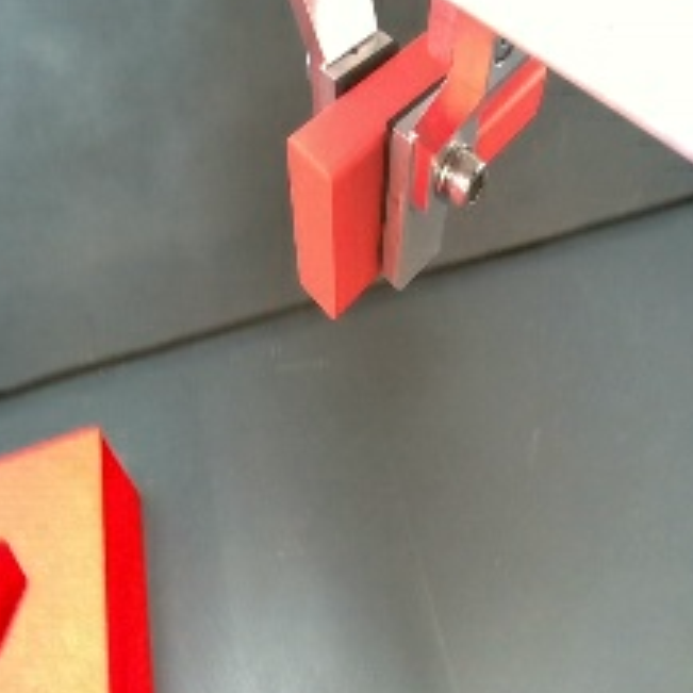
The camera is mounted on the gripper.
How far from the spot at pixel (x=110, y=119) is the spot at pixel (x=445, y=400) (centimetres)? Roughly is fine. 20 centimetres
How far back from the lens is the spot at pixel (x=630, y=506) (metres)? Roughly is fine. 0.24 metres
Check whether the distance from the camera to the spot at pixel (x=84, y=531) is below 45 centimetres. yes
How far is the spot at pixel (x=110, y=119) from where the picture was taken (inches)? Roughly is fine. 10 inches
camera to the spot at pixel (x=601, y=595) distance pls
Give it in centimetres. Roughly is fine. 22 centimetres
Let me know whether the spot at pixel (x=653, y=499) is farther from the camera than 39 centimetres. no
